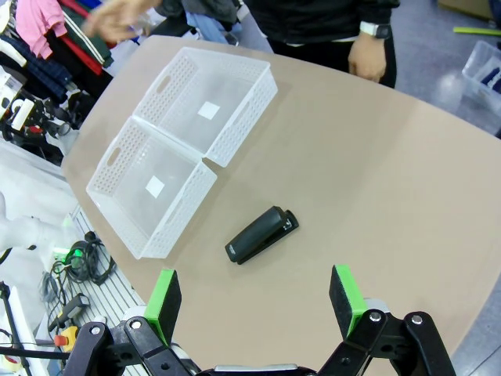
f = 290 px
### how long the stapler in real life
[centimetres] Tell me briefly.
It comes to about 12.1 cm.

### What's the depth to the stapler (centimetres)? Tell me briefly.
I'd say 42.2 cm.

